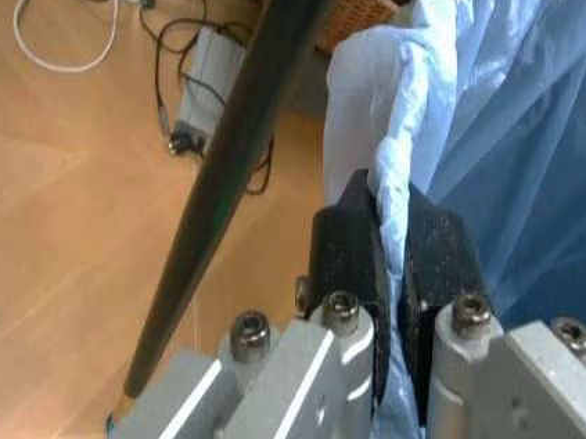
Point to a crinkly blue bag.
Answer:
(568, 112)

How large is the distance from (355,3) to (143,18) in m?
0.509

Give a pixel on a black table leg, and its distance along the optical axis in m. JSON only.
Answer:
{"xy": [263, 99], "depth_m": 0.382}

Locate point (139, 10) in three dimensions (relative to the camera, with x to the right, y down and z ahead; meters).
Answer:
(-0.366, -0.378, 1.112)

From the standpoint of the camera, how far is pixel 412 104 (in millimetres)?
125

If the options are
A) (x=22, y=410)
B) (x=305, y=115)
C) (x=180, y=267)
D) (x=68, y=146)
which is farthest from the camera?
(x=305, y=115)

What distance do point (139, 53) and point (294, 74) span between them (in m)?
0.792

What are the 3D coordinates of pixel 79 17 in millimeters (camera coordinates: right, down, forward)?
(-466, -335, 1032)

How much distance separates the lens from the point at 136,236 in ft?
2.857

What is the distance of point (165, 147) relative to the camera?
977mm

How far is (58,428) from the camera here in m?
0.700

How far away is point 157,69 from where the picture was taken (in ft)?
3.471

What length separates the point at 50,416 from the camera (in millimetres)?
703

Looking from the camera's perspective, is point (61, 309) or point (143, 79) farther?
point (143, 79)

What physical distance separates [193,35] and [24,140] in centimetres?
44.2

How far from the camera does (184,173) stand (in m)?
0.968

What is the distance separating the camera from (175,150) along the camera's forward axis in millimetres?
976

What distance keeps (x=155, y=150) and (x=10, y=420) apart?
0.440 metres

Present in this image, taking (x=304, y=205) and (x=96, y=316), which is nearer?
(x=96, y=316)
